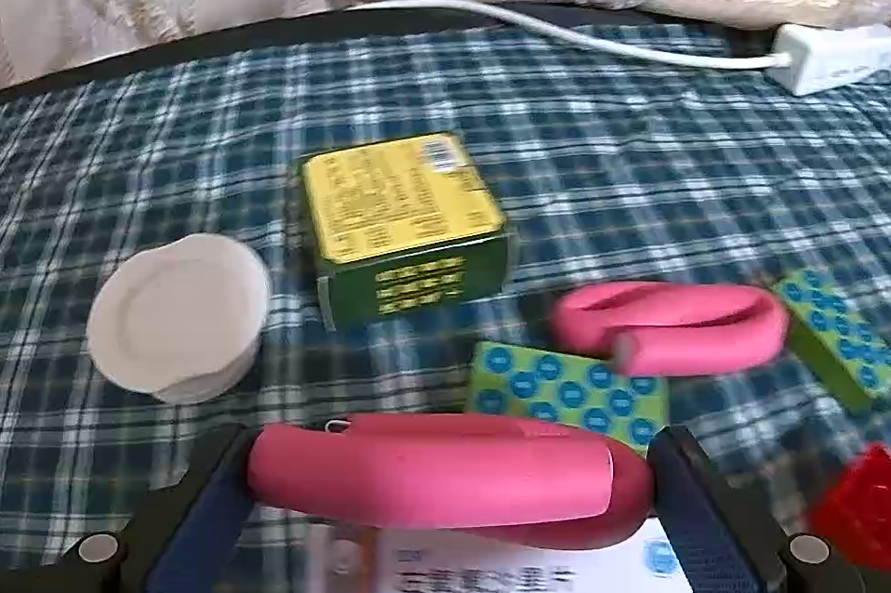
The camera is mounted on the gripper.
1. Judging by the image, how wide do you think the green-and-yellow box seen at x=405, y=220 is? I need it in cm. Tell me briefly.
Probably around 6 centimeters.
2. How far apart are the white round dish seen at x=179, y=317 and the green-and-yellow box seen at x=405, y=220 in real space, point to point? I need it in cm. Tell me briefly.
My estimate is 8 centimeters.
3. Say the depth of the white round dish seen at x=179, y=317. I need it in cm. Tell me briefly.
It's about 17 centimeters away.
